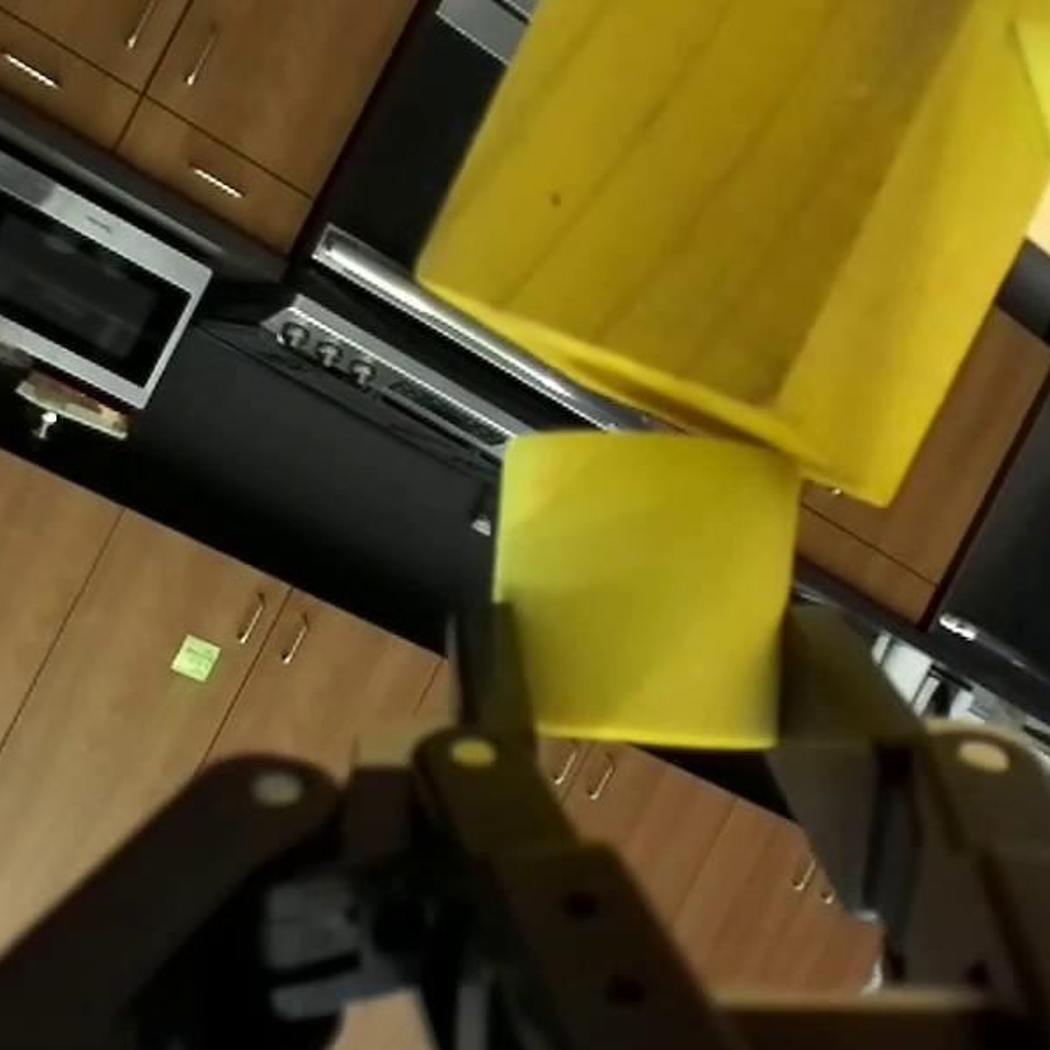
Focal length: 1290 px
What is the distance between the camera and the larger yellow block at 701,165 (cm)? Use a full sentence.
Relative to the camera, the larger yellow block at 701,165 sits at a depth of 14.0 cm.
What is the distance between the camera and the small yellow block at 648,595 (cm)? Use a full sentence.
Relative to the camera, the small yellow block at 648,595 sits at a depth of 15.5 cm.
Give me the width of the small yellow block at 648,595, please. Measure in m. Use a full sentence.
Side to side, the width of the small yellow block at 648,595 is about 0.036 m.
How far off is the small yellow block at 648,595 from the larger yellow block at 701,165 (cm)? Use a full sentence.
The vector from the larger yellow block at 701,165 to the small yellow block at 648,595 has a length of 4.9 cm.
